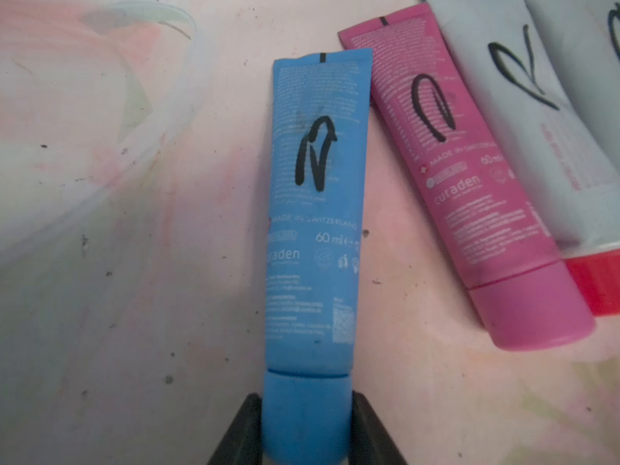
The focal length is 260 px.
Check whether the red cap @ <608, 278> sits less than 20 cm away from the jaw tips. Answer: Yes
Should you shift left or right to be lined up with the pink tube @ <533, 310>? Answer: right
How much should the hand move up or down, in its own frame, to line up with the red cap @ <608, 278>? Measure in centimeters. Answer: up: 4.2
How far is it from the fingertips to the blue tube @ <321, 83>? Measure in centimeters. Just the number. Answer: 10.9
